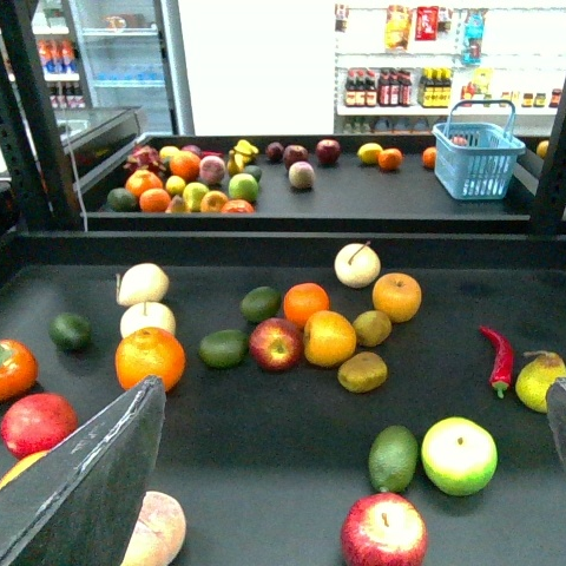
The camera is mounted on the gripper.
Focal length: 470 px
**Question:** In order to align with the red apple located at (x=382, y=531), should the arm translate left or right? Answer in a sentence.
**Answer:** Measured against the claw, the red apple located at (x=382, y=531) lies right.

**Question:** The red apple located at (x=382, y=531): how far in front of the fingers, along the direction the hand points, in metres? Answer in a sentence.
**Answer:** The fingertips would draw level with the red apple located at (x=382, y=531) after a forward move of 0.189 m.

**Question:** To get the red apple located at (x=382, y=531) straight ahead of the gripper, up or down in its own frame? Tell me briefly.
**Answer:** You'd move down.

